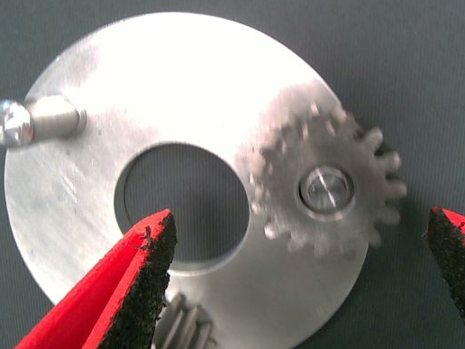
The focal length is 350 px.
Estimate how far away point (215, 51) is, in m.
0.111
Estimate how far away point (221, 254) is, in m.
0.132
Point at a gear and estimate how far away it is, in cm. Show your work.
Location: (322, 186)
Edges: (261, 149), (393, 223)
Span in the image = sqrt((393 - 261)**2 + (223 - 149)**2) = 151 px
True span ~ 4.1 cm
Depth = focal length * true span / span in the image = 350 * 4.1 / 151 = 9.5 cm
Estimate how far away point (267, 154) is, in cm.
9.4
